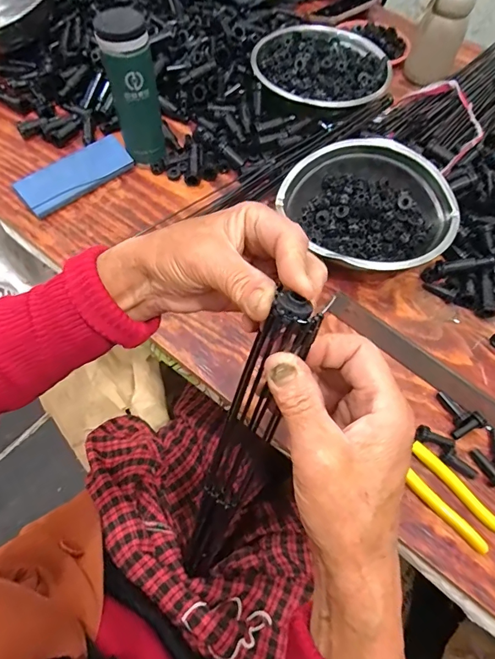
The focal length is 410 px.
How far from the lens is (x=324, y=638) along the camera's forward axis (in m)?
0.223

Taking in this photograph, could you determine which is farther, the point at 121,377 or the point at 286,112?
the point at 121,377

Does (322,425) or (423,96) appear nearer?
(322,425)

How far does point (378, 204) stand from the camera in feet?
1.772

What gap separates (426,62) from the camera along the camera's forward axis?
0.742 metres

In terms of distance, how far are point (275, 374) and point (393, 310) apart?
0.346m

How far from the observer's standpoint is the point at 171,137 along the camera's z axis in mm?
642

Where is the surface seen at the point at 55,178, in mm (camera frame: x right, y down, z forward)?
(-269, -212, 577)

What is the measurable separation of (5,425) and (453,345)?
118.1cm

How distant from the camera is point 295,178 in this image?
543 millimetres

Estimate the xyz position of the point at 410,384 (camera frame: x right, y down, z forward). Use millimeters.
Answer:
(184, 63, 466)

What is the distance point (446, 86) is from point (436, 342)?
0.490 m

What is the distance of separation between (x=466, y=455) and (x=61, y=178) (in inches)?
24.34

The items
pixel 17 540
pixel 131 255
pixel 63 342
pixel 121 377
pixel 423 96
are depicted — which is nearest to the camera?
pixel 131 255

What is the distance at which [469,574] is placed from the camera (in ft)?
1.242

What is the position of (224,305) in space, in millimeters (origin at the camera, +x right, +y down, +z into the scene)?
(-16, -17, 284)

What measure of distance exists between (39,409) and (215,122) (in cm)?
96.7

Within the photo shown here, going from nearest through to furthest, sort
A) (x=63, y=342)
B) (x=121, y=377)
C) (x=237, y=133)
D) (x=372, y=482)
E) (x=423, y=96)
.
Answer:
(x=372, y=482), (x=63, y=342), (x=237, y=133), (x=423, y=96), (x=121, y=377)

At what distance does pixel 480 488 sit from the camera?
41.6 cm

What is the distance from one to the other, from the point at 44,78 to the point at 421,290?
2.262 ft

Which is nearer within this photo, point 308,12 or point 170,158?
point 170,158

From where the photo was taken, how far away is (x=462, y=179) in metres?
0.561

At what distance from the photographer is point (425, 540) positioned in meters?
0.390
